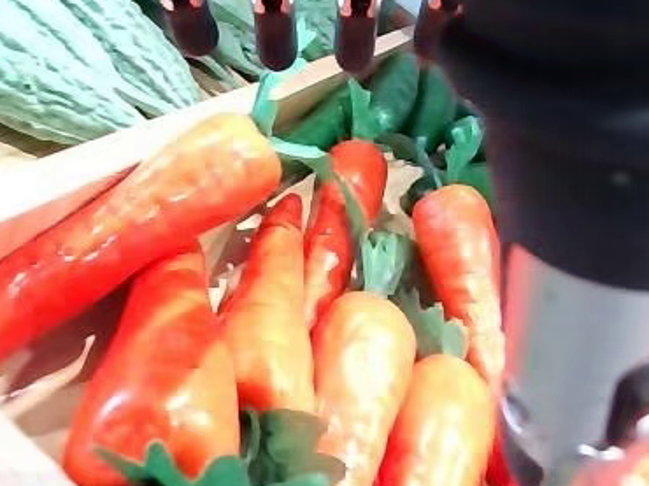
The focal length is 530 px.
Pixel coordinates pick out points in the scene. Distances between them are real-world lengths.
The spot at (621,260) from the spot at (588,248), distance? Taking depth into account, the spot at (621,260) and the spot at (588,248) are 0.4cm apart.
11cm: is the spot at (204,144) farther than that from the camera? yes
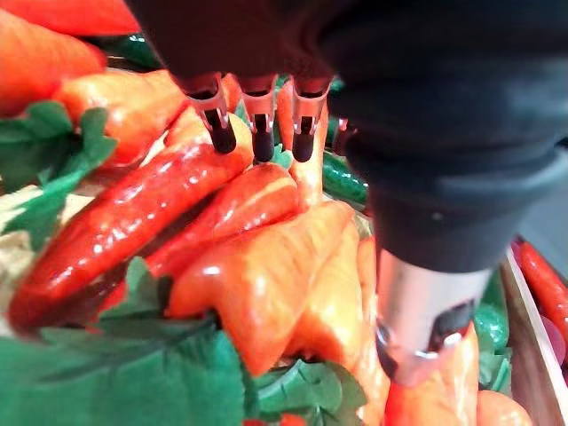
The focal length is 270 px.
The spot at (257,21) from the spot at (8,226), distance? Taking depth into account, the spot at (257,21) and the spot at (8,226) are 12.5cm apart.
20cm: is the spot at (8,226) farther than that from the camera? no
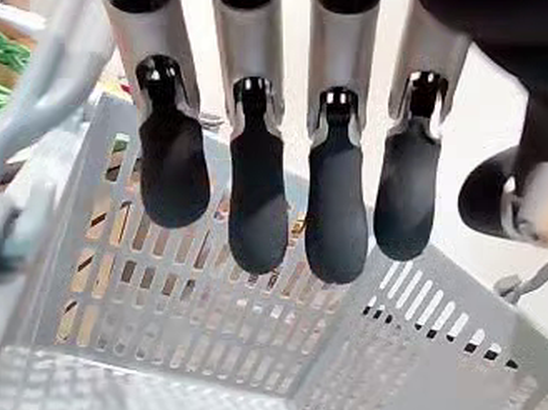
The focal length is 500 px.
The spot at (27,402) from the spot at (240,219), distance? Taking depth into account, the spot at (27,402) and the spot at (240,219) are 23.4cm apart.
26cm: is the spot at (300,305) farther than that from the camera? yes
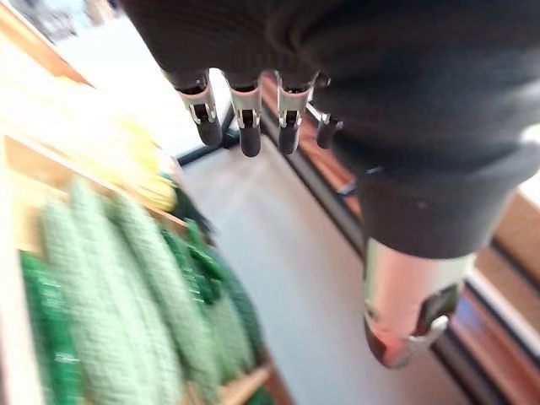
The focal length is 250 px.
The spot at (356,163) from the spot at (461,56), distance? Taking depth into account, the spot at (356,163) and the spot at (461,56) are 4.1cm apart.
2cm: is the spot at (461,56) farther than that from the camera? yes
